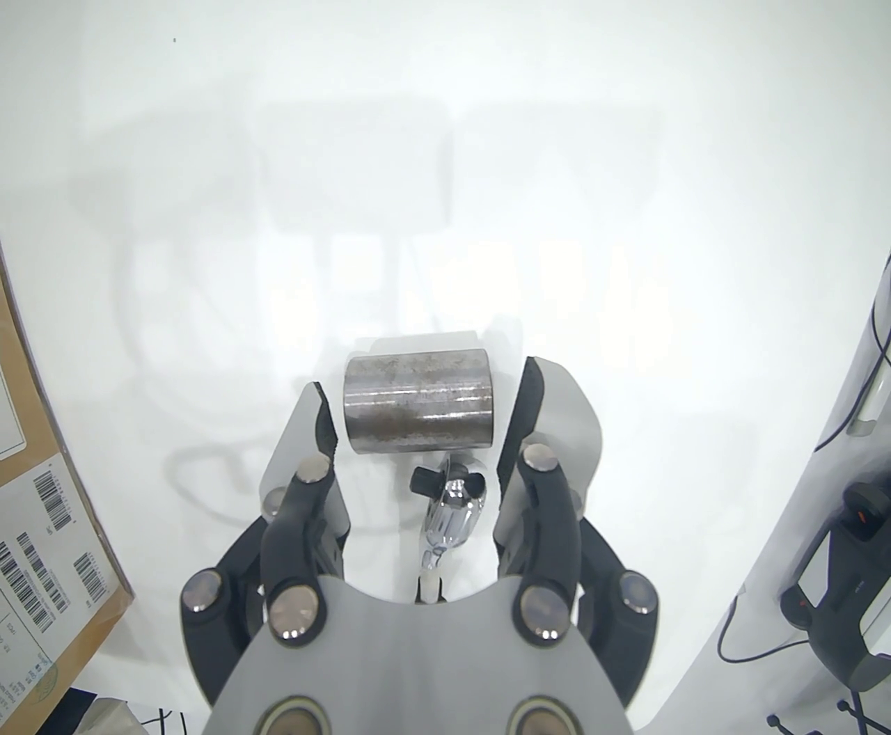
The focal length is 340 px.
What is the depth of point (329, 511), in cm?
8.2
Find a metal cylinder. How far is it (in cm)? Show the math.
Pixel: (419, 401)
Edge pixels: (344, 406), (492, 397)
Apparent size = sqrt((492 - 344)^2 + (406 - 397)^2) = 148 px
Physical size: about 5.1 cm
Depth = focal length * physical size / apparent size = 340 * 5.1 / 148 = 11.7 cm
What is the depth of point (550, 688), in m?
0.048
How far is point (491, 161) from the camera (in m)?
0.114
